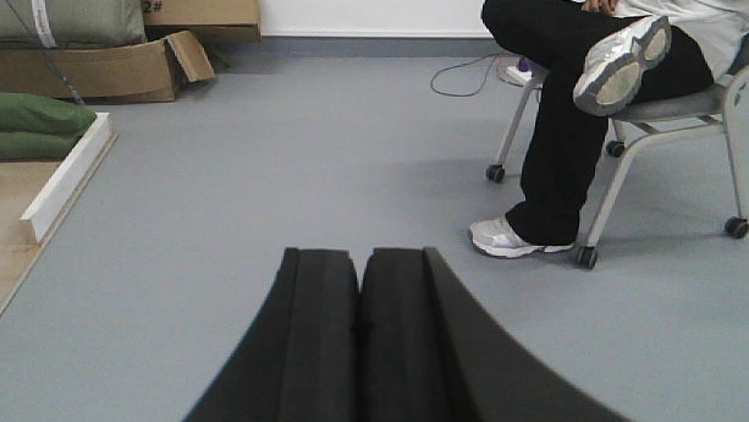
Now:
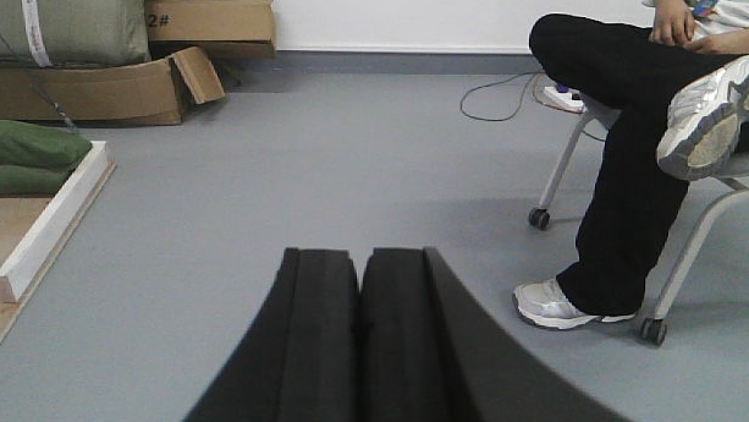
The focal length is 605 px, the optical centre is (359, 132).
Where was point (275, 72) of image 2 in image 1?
[260, 56]
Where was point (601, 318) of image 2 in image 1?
[544, 248]
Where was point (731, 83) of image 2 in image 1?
[634, 38]
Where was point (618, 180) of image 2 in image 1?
[550, 124]
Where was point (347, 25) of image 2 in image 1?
[327, 11]
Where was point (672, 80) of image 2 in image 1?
[590, 37]
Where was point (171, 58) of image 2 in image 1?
[166, 39]
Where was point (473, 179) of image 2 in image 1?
[440, 143]
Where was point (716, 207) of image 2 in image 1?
[633, 147]
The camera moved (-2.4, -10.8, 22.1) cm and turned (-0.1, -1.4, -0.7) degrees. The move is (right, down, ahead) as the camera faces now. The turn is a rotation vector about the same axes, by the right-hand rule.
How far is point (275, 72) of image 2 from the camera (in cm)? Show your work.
Match in image 1: (260, 56)
Lens distortion: small
With the camera's turn undone = (260, 56) rotated by (0.1, 1.4, 0.7) degrees = (276, 54)
Disparity in y = 54 - 72 = -18 px
Pixels from centre = 54 - 132 = -78 px
Depth = (focal length × move down - pixels from centre × move ahead) / disparity = (605 × (-10.8) - (-78) × 22.1) / (-18) = (-6534 - (-1723.8)) / (-18) = -4810.2 / (-18) = 267.2 cm
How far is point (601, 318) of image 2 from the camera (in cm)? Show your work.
Match in image 1: (544, 248)
Lens distortion: small
With the camera's turn undone = (544, 248) rotated by (0.1, 1.4, 0.7) degrees = (559, 250)
Disparity in y = 250 - 318 = -68 px
Pixels from centre = 250 - 132 = 118 px
Depth = (focal length × move down - pixels from centre × move ahead) / disparity = (605 × (-10.8) - 118 × 22.1) / (-68) = (-6534 - 2607.8) / (-68) = -9141.8 / (-68) = 134.4 cm
